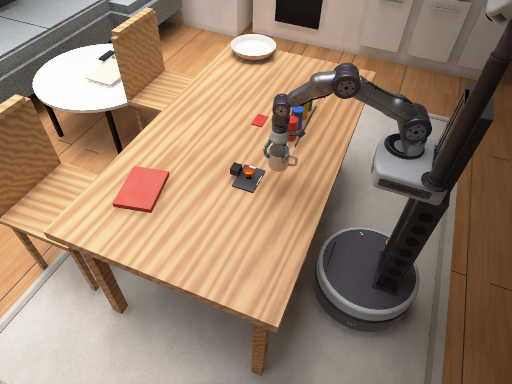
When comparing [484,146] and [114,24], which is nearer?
[484,146]

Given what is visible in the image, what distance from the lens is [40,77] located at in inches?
107.51

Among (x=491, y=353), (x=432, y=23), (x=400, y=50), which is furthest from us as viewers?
(x=400, y=50)

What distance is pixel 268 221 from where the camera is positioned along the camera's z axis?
1.51 meters

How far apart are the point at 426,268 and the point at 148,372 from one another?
1.62 metres

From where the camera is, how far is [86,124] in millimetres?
3103

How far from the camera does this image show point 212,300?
128.0 cm

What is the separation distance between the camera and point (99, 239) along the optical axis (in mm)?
1433

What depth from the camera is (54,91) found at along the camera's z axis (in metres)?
2.62

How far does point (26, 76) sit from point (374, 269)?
2.82 metres

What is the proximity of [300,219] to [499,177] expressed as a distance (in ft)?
6.79

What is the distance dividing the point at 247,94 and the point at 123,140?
52.22 inches

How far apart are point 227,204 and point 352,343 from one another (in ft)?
3.31

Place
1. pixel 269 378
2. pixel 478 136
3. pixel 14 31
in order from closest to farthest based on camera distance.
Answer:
pixel 478 136 → pixel 269 378 → pixel 14 31

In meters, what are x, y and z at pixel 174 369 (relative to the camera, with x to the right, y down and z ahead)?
(-0.390, 0.849, 1.836)

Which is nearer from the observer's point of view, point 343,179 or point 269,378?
point 269,378

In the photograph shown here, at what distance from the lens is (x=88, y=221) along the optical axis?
1.49m

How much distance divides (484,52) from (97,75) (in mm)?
3326

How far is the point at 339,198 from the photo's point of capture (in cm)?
260.4

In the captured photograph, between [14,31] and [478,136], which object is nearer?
[478,136]

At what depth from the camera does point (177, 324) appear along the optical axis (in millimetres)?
1985

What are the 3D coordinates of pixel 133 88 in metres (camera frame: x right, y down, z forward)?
(-0.797, -0.674, 2.498)

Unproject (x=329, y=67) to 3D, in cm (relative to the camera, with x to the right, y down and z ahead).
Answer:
(44.4, -75.2, 231.7)
